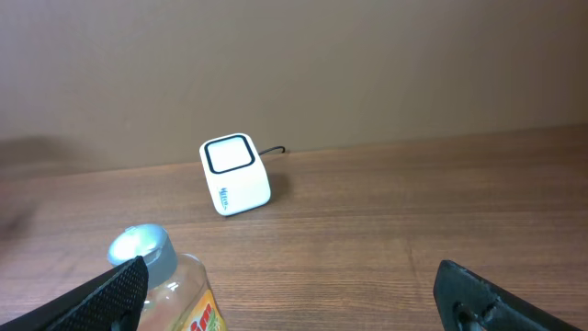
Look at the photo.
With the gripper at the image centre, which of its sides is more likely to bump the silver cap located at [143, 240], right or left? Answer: left
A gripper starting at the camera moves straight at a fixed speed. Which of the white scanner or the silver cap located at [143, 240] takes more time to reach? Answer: the white scanner
